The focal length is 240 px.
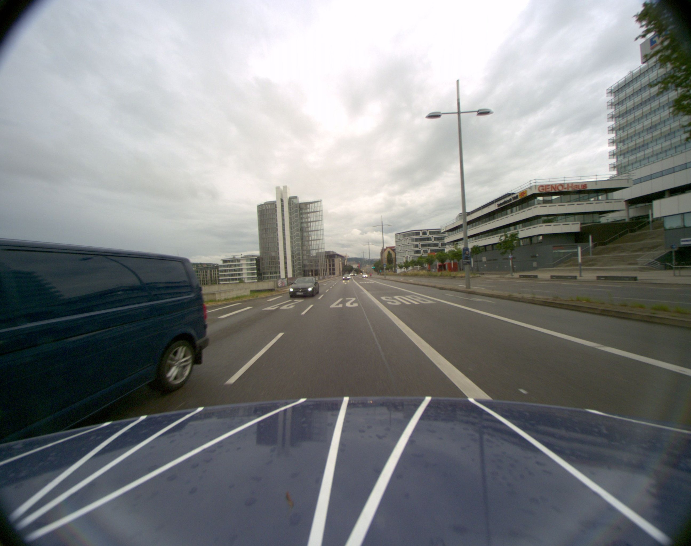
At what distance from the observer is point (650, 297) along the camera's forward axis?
1185cm

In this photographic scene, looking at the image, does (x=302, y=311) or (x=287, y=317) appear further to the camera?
(x=302, y=311)

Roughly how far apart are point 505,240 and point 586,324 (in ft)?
181

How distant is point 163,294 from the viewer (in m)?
3.36

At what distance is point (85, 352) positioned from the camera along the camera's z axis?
7.42ft

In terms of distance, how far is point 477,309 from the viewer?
32.9 feet

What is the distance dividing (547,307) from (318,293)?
14.6 meters

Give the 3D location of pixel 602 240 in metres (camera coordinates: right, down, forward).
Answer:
(49.03, -6.73, 46.49)

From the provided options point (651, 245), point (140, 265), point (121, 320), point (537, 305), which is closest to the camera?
point (121, 320)

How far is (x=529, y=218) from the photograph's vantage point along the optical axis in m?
52.9

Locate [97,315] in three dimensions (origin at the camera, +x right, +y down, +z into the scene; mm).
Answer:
(-2499, 395, 2429)

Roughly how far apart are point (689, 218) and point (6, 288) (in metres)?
53.9

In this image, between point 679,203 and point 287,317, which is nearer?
point 287,317

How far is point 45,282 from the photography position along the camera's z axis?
2.10 meters

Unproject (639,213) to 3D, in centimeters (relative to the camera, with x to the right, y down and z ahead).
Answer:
(7130, -1519, 5911)

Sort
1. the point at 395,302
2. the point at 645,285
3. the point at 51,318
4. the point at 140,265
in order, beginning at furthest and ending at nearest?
the point at 645,285 > the point at 395,302 > the point at 140,265 > the point at 51,318

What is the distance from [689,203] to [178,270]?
171 ft

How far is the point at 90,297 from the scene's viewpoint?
241cm

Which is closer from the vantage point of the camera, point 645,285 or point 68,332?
point 68,332

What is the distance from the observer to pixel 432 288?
21979 millimetres

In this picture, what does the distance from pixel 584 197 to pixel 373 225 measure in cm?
4614

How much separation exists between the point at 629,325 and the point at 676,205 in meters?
43.2

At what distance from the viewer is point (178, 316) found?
3516 millimetres
